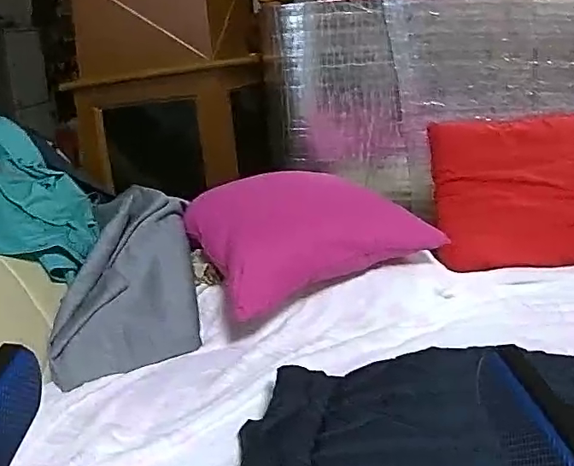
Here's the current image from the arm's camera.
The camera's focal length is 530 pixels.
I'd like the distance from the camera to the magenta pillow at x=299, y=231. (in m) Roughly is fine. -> About 0.83 metres from the camera.
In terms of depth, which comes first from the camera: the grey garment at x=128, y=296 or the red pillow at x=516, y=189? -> That's the grey garment.
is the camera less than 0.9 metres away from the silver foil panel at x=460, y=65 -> No.
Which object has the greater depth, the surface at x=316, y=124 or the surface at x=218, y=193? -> the surface at x=316, y=124
